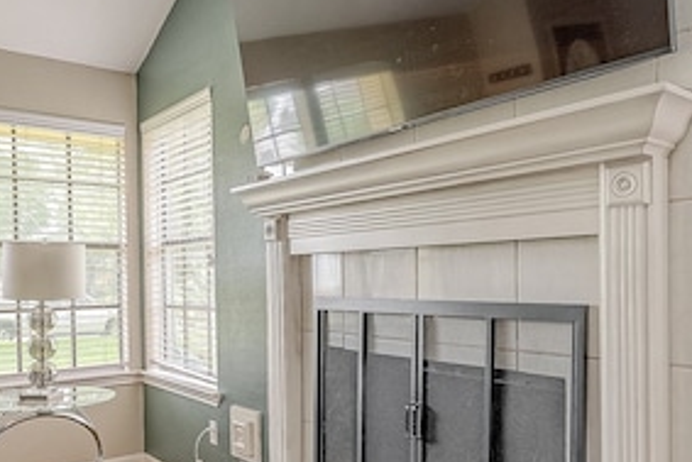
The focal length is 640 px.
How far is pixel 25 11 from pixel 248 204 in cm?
174

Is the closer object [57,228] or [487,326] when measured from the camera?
[487,326]

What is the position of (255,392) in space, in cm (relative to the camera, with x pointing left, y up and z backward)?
(40, -71, -272)

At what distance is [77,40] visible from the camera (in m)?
3.38

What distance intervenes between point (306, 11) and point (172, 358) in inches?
86.6

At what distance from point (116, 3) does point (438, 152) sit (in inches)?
92.3

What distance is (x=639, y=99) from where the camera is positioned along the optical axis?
1265 mm

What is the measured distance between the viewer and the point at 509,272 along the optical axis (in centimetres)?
166

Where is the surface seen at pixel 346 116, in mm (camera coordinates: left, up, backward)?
(8, 330, -1935)

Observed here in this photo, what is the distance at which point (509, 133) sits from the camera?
145 centimetres

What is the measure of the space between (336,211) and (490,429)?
820mm

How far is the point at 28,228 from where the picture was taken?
3.35 m

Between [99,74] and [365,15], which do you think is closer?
[365,15]

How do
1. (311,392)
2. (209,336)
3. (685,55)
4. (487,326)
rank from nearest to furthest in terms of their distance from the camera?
1. (685,55)
2. (487,326)
3. (311,392)
4. (209,336)

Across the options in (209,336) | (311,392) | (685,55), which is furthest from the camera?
(209,336)

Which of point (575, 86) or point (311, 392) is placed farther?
point (311, 392)

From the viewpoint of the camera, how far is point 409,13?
1.69 meters

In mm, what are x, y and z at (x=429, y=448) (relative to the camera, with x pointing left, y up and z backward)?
(-230, -621, -1793)

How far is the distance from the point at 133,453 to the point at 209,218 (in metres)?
1.49

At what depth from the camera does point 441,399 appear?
5.84ft

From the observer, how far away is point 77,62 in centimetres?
352

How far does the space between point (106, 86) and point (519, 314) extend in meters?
2.88

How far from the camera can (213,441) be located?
116 inches
